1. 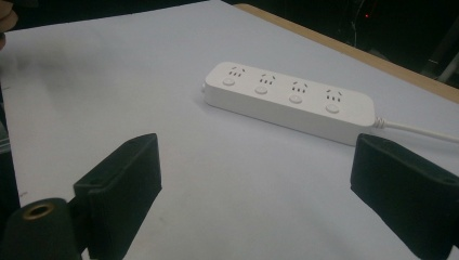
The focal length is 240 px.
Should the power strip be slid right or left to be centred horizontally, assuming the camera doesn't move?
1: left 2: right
1
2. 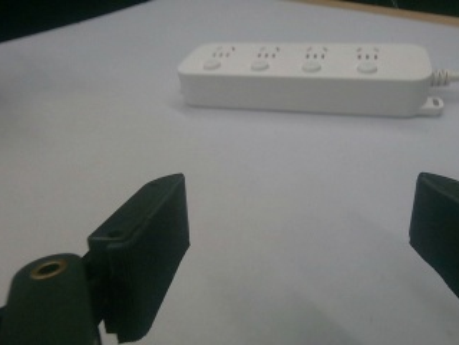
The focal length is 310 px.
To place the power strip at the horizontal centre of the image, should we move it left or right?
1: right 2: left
2
